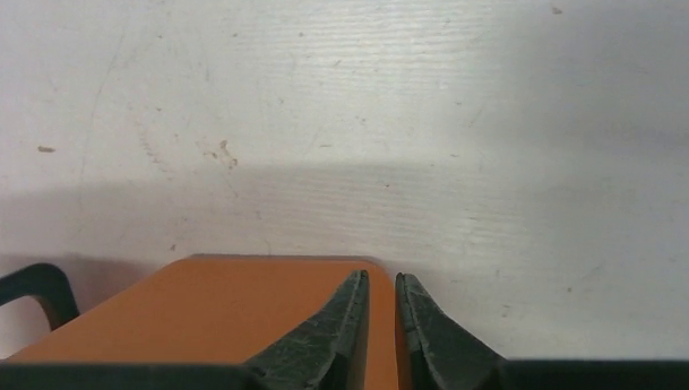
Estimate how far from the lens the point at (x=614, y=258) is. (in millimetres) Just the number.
230
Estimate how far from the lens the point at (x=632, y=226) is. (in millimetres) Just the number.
223
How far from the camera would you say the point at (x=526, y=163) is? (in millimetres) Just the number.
232
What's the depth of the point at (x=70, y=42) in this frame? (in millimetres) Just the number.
296
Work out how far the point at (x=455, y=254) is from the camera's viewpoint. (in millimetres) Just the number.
256
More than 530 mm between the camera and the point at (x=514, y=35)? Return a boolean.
False
